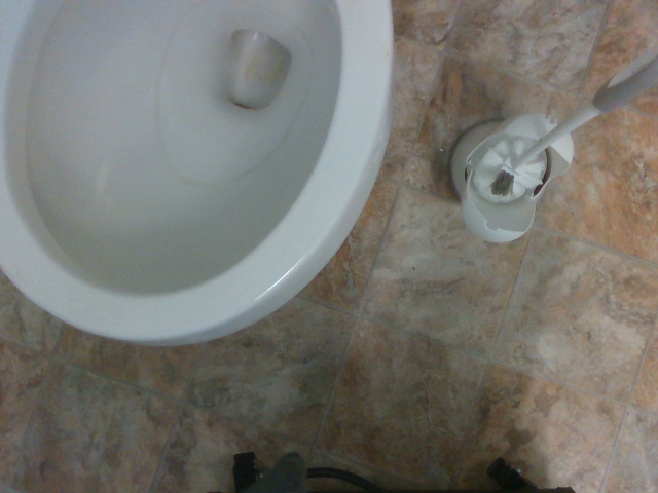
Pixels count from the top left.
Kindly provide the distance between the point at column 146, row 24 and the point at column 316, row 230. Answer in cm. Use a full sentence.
The vector from the point at column 146, row 24 to the point at column 316, row 230 has a length of 30.5 cm.
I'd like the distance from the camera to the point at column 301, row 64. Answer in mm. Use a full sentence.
The distance from the camera to the point at column 301, row 64 is 660 mm.
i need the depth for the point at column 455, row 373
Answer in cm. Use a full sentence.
The point at column 455, row 373 appears at a camera distance of 86.4 cm.
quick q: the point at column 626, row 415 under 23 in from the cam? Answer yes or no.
No.
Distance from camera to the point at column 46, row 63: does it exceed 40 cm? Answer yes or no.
Yes.
